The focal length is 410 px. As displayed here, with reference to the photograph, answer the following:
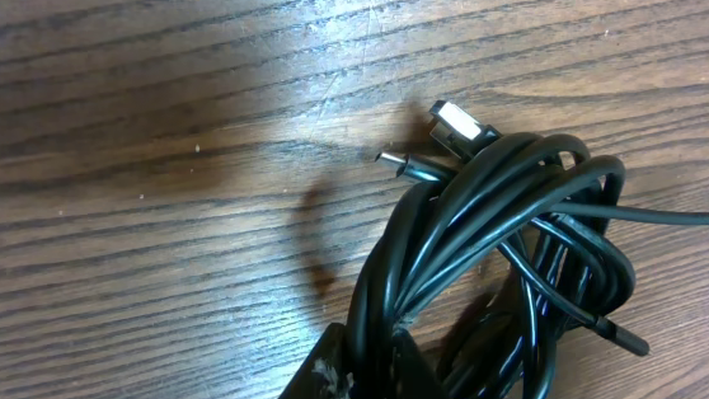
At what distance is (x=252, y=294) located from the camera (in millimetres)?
129

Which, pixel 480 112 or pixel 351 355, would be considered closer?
pixel 351 355

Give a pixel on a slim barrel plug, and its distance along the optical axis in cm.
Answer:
(402,163), 12.5 cm

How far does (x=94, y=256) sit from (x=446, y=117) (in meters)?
0.106

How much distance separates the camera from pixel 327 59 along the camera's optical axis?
11.3 centimetres

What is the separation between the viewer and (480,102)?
130mm

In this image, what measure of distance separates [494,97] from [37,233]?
134mm

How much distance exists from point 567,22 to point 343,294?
11.5 centimetres

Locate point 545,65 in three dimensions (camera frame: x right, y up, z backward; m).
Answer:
(0.063, 0.044, -0.132)

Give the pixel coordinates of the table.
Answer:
(156,122)

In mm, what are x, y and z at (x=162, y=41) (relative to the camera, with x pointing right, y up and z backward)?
(-47, 38, -102)

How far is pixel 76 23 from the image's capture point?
0.096 metres

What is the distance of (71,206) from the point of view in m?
0.108

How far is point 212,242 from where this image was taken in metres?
0.121

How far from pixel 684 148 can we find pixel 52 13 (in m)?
0.214

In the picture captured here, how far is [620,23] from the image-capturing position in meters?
0.135

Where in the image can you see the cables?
(482, 230)

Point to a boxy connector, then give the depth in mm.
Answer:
[459, 126], 124 mm

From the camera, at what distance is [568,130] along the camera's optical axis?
14.3cm

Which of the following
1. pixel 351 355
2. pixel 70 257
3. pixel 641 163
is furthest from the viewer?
pixel 641 163

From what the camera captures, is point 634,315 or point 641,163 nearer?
point 641,163
